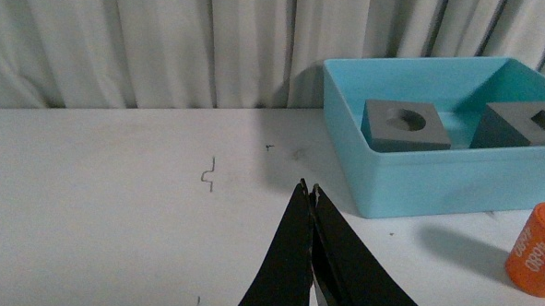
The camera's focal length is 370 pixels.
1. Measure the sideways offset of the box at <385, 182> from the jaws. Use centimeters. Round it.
12 centimeters right, approximately.
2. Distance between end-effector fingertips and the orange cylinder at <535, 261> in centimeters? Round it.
Something like 35 centimeters.
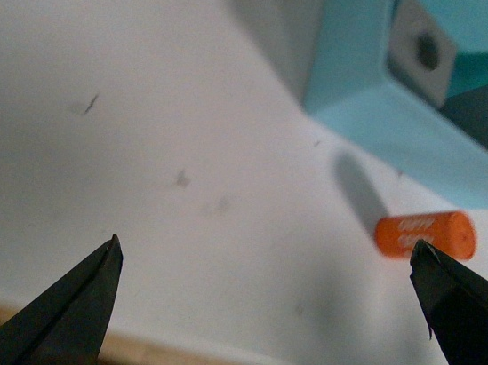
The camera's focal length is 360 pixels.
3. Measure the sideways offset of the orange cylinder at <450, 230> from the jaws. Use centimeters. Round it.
19 centimeters right, approximately.
